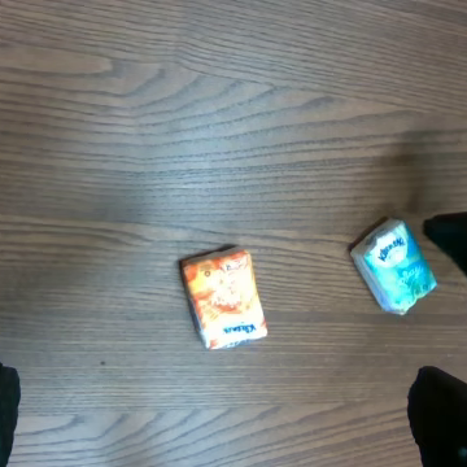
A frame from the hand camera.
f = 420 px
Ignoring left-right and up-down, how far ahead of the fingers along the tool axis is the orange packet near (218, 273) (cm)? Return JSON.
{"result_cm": 20.8}
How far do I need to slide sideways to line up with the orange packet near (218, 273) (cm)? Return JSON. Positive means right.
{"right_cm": 0.6}
